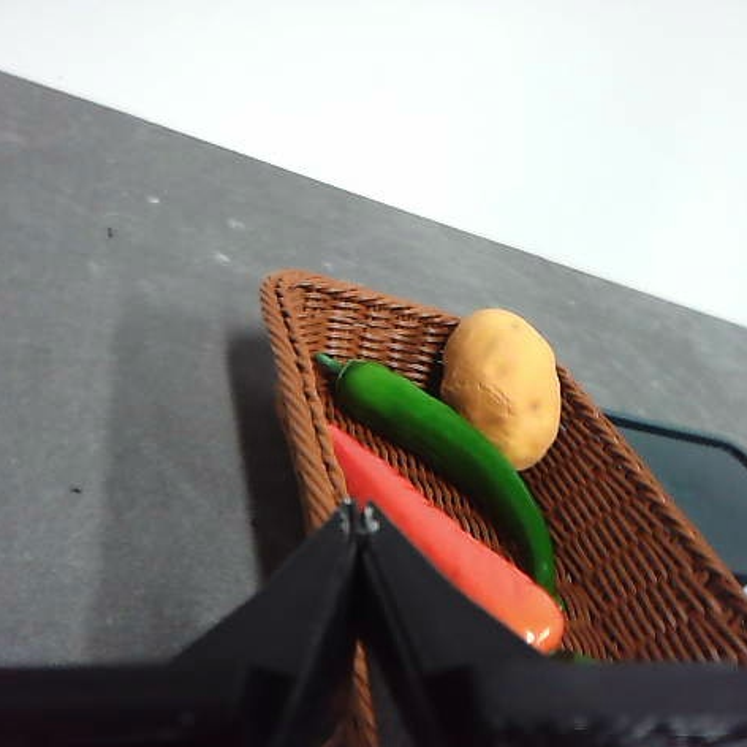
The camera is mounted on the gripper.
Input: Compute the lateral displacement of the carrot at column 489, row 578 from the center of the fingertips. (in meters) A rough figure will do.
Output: 0.05 right
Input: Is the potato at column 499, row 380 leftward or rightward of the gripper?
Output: right
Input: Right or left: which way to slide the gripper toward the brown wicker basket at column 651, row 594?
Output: right
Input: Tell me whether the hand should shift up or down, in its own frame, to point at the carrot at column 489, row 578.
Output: down
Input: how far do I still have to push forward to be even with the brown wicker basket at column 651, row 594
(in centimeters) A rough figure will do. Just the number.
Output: 15
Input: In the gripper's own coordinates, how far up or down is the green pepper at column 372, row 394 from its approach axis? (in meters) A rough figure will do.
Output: 0.06 down
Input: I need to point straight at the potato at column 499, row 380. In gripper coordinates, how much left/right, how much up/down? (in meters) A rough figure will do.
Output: 0.07 right and 0.06 down
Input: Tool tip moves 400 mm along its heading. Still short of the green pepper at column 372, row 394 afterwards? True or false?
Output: false
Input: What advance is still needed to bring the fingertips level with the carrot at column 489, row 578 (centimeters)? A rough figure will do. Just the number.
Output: 11
